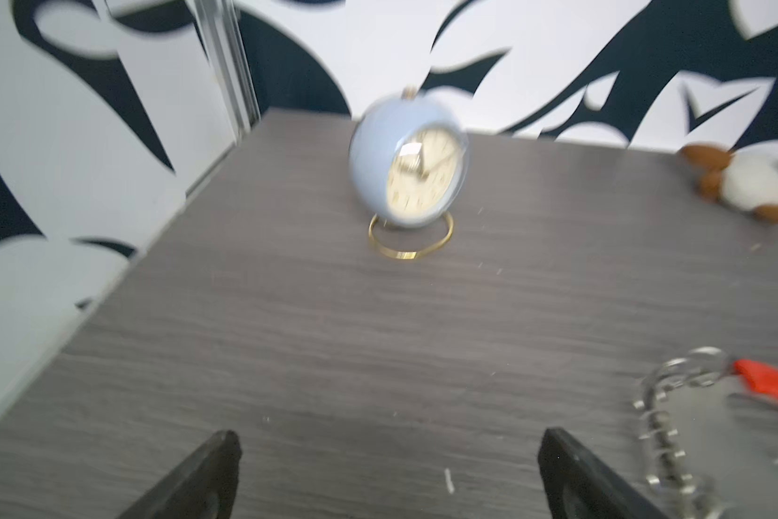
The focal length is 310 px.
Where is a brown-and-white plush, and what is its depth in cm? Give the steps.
Position in the image: (746, 181)
Opposite edges: (733, 208), (753, 153)
Span in pixels = √((753 − 733)² + (208 − 153)²) = 59 px
Actual span ≈ 5.6 cm
Distance from the camera = focal length × actual span / span in pixels = 310 × 5.6 / 59 = 29.4 cm
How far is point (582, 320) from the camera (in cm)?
22.4
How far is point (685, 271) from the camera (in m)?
0.26
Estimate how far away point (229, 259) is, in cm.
25.2
